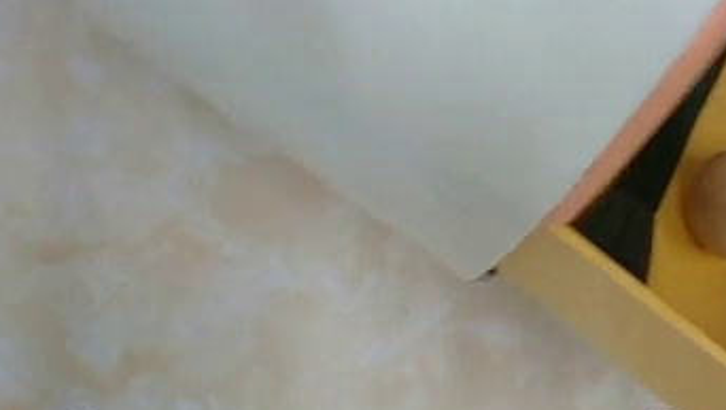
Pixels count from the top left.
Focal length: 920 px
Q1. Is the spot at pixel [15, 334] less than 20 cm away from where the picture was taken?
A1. no

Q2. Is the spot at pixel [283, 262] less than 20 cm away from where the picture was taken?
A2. no

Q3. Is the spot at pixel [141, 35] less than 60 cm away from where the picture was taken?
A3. yes

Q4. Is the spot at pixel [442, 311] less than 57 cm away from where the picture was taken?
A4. yes

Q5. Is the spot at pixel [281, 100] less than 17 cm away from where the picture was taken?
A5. no

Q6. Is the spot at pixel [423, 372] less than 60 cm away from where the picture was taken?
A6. yes

